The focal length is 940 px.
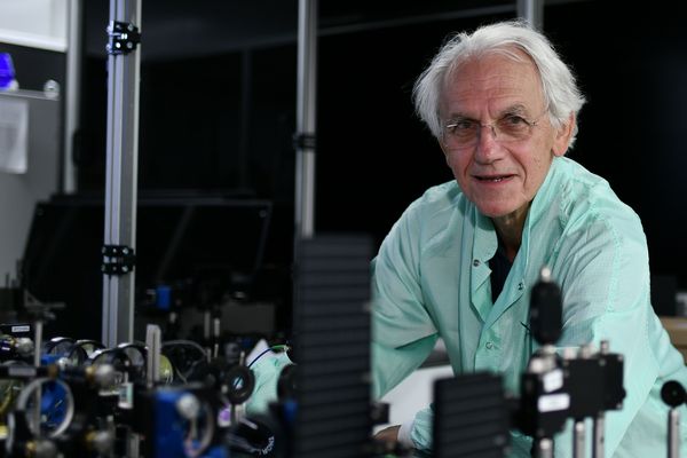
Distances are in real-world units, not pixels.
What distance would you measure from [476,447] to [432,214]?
96cm

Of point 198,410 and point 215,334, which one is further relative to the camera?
point 215,334

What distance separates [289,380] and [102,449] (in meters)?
0.22

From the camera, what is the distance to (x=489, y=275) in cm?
169

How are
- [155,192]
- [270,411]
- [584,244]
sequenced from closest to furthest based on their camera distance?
1. [270,411]
2. [584,244]
3. [155,192]

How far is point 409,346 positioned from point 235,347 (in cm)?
69

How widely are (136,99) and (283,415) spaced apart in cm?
142

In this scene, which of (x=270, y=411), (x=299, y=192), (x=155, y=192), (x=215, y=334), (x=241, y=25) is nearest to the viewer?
(x=270, y=411)

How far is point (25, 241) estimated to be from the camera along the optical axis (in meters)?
3.07

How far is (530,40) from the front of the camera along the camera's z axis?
5.32ft

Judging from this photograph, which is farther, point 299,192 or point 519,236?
point 299,192

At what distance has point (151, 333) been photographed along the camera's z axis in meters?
1.29

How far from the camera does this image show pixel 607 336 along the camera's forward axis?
1293 mm

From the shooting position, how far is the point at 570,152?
334 cm

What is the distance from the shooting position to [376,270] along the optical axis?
187 centimetres

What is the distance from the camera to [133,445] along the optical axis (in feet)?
3.67

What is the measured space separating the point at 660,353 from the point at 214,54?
9.69ft

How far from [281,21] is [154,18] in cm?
56

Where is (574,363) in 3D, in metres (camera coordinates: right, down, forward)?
(0.25, 0.15, 1.02)

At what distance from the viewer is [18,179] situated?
3086mm

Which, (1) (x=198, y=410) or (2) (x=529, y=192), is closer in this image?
(1) (x=198, y=410)

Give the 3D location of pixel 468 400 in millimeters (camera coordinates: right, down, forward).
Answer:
(119, 163, 896)

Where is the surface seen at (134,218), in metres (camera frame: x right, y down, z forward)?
(-0.48, -0.03, 2.17)
